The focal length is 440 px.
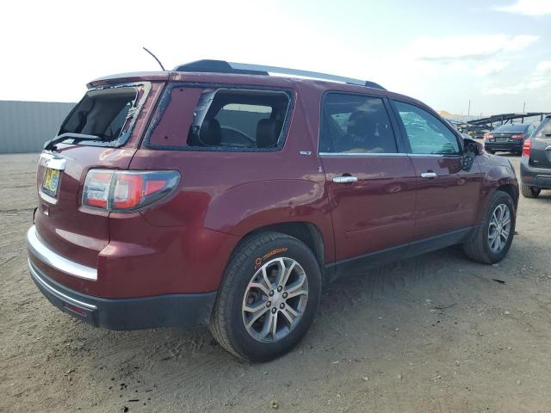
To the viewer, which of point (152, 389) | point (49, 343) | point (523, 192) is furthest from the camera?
point (523, 192)

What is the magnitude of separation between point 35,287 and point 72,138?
1810 mm

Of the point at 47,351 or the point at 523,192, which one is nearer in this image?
the point at 47,351

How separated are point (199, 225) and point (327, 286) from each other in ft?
6.58

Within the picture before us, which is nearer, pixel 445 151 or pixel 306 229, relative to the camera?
pixel 306 229

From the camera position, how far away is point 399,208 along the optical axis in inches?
141

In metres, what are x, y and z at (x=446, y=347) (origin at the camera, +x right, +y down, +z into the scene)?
(1.18, 0.97, 3.01)

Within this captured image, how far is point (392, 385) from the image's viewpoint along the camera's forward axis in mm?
2590

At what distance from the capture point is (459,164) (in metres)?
4.21

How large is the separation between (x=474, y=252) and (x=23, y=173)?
1239 centimetres

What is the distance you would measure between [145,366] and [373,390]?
1.41m

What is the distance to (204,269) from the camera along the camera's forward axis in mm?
2416

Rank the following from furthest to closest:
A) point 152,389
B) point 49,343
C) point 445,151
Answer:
point 445,151 > point 49,343 > point 152,389

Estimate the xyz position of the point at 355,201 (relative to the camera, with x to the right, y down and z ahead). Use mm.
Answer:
(586, -34, 3178)

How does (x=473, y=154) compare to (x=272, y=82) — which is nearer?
(x=272, y=82)

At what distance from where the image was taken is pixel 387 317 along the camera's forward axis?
3438 mm

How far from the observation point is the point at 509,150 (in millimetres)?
17406

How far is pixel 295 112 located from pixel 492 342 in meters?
2.12

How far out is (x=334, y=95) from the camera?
3.26m

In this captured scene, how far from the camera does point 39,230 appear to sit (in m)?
2.88

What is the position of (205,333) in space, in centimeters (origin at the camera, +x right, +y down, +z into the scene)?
(-51, 93, 318)

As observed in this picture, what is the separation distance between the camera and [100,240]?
7.54 feet

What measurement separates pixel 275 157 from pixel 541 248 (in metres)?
4.18
